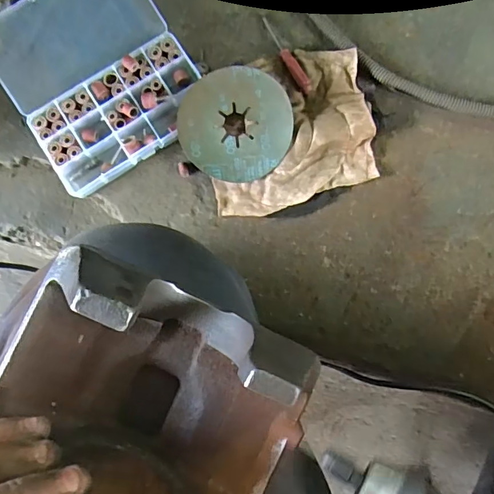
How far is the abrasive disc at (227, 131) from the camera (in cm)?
43.3
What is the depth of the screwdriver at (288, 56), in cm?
45.4
